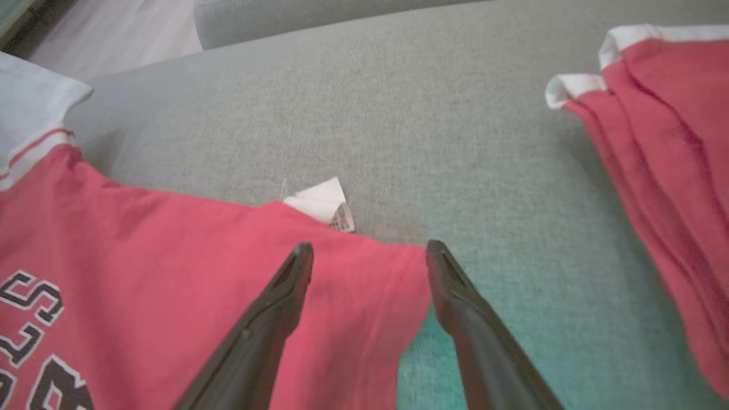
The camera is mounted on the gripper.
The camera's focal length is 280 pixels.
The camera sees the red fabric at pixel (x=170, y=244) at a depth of 15.8 centimeters.
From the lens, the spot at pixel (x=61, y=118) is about 18.5 centimeters away.
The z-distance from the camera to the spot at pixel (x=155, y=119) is 22.1 centimeters.
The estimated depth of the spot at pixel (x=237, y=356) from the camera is 6.3 centimeters.
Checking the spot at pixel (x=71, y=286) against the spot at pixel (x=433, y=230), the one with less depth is the spot at pixel (x=433, y=230).
